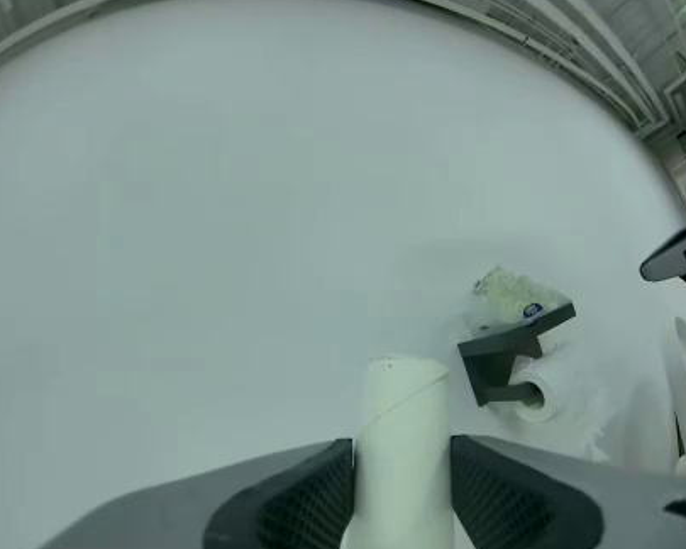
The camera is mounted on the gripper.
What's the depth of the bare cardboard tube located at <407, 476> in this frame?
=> 86 mm
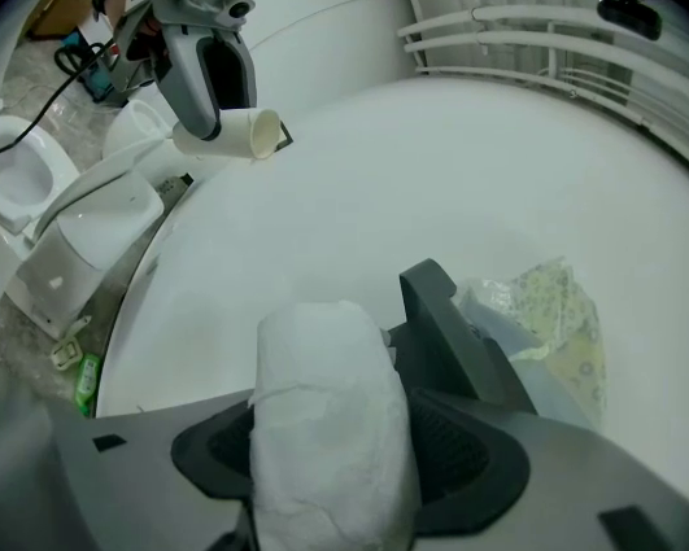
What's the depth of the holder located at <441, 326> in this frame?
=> 89 mm
